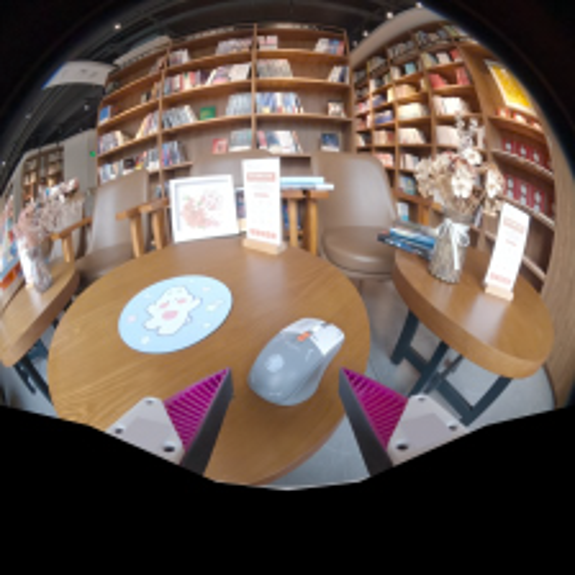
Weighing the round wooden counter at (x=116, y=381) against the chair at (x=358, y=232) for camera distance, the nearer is the round wooden counter.
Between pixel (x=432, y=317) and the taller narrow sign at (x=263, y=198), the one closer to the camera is pixel (x=432, y=317).
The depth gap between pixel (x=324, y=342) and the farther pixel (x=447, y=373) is 37.4 centimeters.
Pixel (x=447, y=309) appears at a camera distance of 32.1 centimeters.
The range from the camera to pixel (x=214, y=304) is 34.2 centimeters.
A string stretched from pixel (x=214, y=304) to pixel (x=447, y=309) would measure 39.9 centimeters.
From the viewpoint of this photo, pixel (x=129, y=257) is 78.7 centimeters away.
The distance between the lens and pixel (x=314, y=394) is 21.0 centimeters.
